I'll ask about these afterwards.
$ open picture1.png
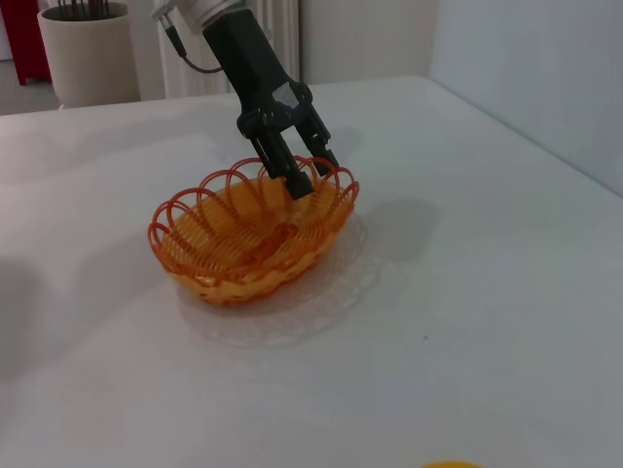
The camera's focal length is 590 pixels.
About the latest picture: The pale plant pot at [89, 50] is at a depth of 186.5 cm.
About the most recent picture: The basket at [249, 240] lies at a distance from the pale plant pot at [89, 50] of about 166.1 cm.
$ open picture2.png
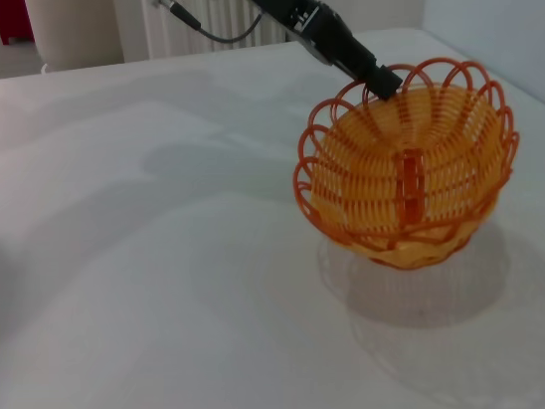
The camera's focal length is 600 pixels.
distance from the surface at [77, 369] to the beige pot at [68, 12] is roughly 177.4 cm
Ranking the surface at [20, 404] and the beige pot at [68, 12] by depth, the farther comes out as the beige pot at [68, 12].
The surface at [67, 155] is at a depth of 54.7 cm.
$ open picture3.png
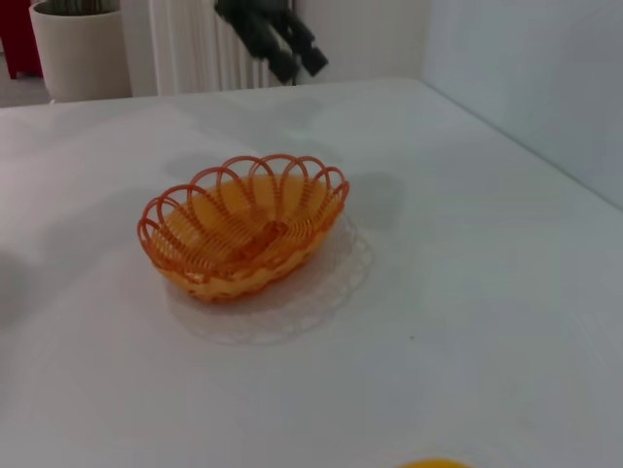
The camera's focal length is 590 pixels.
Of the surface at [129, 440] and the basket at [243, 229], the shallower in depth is the surface at [129, 440].
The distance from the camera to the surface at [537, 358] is 36.4 cm.
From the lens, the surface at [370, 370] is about 35.2 cm away.
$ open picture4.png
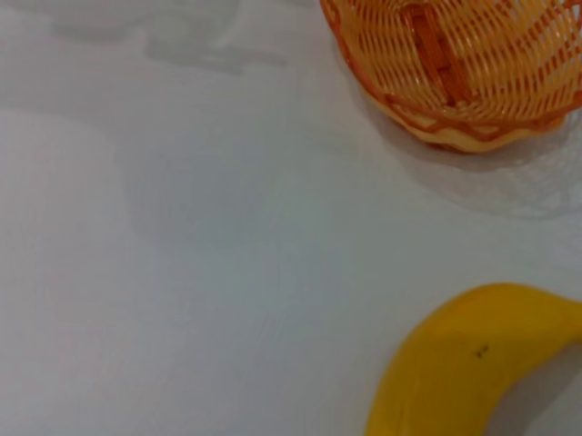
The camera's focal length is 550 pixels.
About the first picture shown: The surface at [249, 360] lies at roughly 35.6 cm from the camera.
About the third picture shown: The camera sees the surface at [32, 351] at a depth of 35.8 cm.
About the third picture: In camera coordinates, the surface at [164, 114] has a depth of 70.2 cm.
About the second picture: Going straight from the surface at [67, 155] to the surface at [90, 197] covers 8.2 cm.
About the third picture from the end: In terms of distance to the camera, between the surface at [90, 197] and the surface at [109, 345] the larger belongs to the surface at [90, 197].
